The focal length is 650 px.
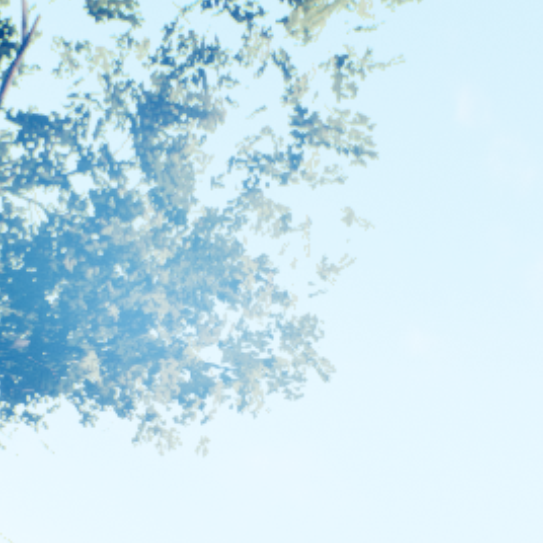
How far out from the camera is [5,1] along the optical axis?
41.0ft

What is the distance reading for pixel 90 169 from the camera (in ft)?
42.8

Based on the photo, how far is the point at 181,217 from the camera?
1330 centimetres

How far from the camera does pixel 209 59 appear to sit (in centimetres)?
1240
